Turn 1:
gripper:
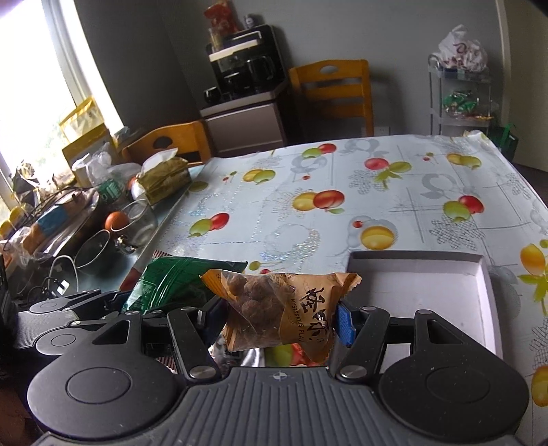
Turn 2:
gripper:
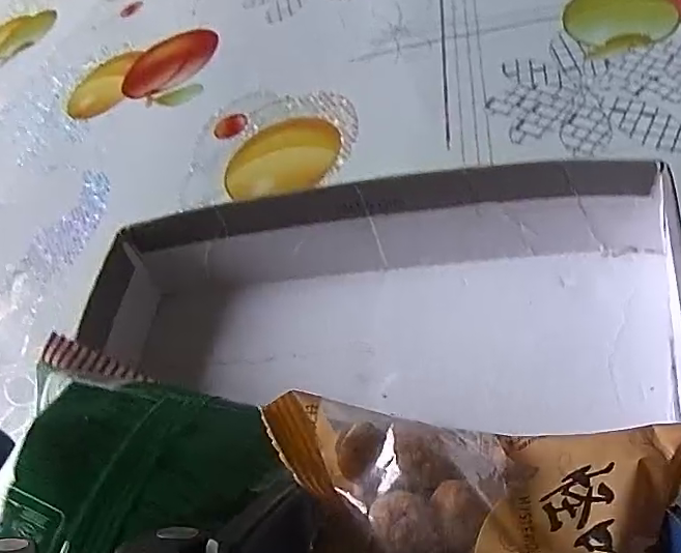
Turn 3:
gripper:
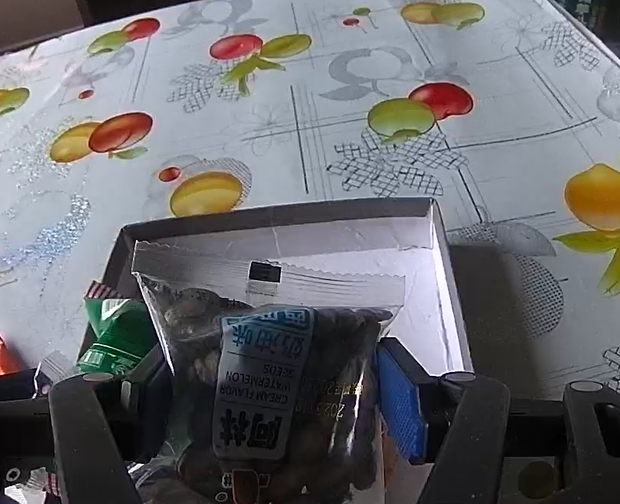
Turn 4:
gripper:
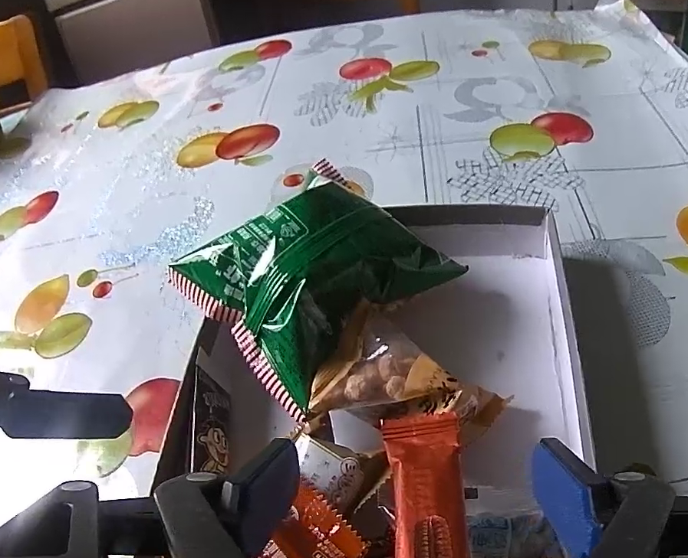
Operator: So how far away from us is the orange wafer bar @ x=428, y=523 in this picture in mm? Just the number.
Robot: 189
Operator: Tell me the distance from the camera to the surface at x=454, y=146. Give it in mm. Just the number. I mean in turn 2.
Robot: 300
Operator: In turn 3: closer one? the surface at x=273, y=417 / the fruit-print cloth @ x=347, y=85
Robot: surface at x=273, y=417
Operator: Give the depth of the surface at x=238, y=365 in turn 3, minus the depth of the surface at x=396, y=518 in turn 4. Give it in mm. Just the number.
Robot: -74
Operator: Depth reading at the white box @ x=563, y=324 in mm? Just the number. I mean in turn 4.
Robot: 276
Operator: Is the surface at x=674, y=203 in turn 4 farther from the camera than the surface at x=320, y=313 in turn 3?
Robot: yes
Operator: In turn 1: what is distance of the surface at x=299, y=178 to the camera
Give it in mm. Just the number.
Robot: 564
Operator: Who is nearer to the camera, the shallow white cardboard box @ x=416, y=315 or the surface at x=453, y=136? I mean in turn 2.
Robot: shallow white cardboard box @ x=416, y=315
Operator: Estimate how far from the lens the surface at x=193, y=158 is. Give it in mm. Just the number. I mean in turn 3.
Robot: 448
